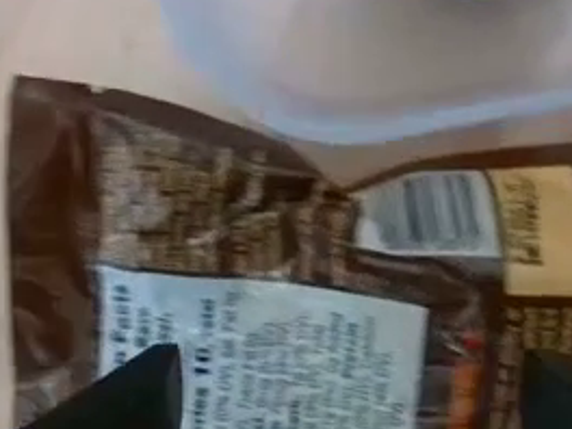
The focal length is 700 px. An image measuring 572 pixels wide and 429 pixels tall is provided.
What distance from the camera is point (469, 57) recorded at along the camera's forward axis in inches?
5.48

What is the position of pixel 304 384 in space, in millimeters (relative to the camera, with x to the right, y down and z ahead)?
(3, 32, 129)

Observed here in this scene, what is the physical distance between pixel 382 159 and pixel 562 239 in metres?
0.036

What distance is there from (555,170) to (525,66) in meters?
0.025

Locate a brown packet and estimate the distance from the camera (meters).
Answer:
(354,332), 0.125 meters

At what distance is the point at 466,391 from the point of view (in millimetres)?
122

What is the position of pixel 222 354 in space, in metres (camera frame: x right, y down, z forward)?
(-0.012, 0.027, 0.132)

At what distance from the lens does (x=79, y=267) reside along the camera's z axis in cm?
13.1

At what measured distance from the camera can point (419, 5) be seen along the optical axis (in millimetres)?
139

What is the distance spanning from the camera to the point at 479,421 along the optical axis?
124mm

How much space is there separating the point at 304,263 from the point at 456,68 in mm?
50

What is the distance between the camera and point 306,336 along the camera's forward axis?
12.7 centimetres

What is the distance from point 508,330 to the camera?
11.8 cm

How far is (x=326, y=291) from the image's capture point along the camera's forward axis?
0.125 meters

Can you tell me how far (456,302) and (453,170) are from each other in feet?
0.081
